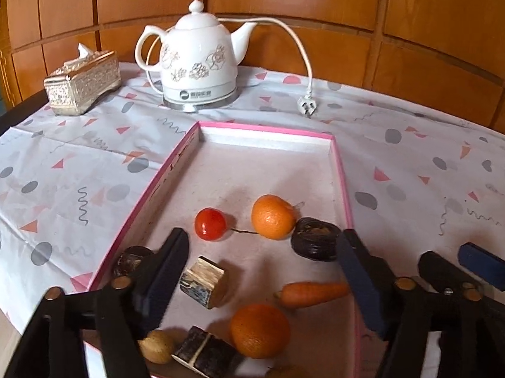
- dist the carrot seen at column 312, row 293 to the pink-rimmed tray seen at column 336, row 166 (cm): 15
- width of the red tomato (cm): 3
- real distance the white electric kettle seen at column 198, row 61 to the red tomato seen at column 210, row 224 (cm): 29
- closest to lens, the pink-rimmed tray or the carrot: carrot
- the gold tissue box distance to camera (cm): 41
